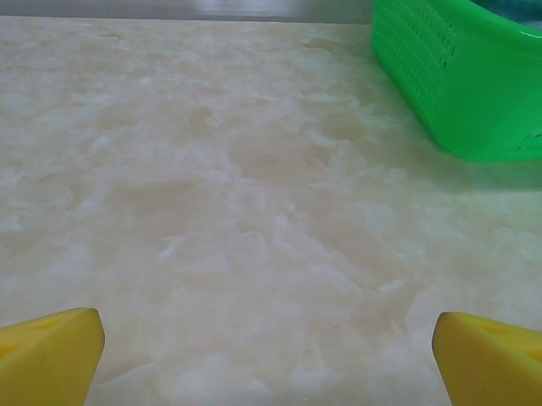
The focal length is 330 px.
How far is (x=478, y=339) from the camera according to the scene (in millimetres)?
76

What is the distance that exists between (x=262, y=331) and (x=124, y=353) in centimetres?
6.1

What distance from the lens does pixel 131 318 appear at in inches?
6.03

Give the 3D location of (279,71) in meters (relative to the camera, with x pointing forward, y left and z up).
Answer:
(0.310, -0.014, 0.126)

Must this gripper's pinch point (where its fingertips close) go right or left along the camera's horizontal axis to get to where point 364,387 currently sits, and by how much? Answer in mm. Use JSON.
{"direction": "right", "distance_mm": 41}

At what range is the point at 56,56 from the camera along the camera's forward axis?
12.01 inches

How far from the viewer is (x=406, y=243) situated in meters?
0.190

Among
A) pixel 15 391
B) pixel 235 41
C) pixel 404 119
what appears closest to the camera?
pixel 15 391

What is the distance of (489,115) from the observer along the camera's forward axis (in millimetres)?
202

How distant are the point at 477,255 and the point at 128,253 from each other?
19.4cm

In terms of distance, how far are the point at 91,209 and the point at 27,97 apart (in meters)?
0.141

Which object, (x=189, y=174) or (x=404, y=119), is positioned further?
(x=404, y=119)

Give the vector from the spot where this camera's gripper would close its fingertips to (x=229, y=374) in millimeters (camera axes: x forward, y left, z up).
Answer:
(46, 16, -37)

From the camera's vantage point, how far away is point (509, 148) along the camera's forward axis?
0.220 m

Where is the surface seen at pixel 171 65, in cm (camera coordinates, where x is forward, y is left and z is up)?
(30.6, 8.7, 13.0)

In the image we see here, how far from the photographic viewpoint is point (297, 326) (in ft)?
0.510

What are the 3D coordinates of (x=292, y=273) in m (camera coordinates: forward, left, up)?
(0.174, -0.014, -0.035)

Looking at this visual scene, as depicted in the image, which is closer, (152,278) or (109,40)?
(152,278)

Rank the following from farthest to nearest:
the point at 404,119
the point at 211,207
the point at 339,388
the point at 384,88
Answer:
1. the point at 384,88
2. the point at 404,119
3. the point at 211,207
4. the point at 339,388

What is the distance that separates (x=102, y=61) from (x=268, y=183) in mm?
213

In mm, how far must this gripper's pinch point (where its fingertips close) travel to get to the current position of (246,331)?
64

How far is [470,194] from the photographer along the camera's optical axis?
21.9 centimetres

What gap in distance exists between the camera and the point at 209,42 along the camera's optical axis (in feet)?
1.116

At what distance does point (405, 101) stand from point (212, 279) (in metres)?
0.230

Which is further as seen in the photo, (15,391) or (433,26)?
(433,26)

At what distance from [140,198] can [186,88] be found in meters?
0.126

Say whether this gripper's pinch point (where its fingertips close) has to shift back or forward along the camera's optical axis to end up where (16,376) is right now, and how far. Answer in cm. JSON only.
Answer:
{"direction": "back", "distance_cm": 3.0}
